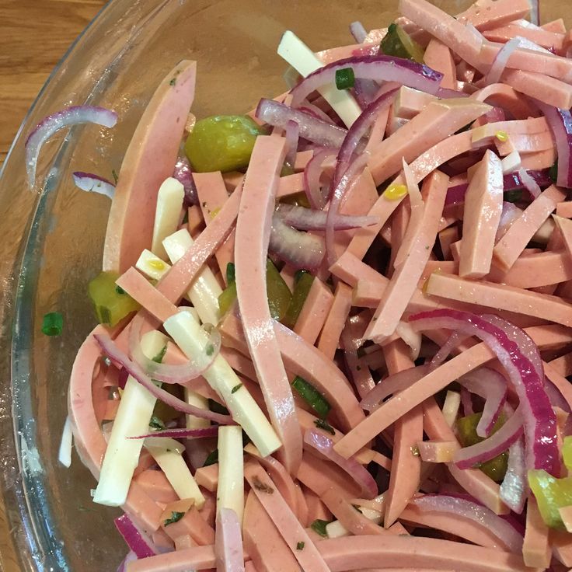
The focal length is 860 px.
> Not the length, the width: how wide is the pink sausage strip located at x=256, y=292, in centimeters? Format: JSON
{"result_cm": 0.7}
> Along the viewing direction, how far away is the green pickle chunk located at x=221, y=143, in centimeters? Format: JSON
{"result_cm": 22.8}
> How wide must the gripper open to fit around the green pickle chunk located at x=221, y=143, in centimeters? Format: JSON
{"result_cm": 1.6}
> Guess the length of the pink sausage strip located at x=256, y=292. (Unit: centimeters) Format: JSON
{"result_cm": 7.9}
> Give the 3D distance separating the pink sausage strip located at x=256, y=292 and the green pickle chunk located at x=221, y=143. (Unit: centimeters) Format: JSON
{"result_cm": 4.8}
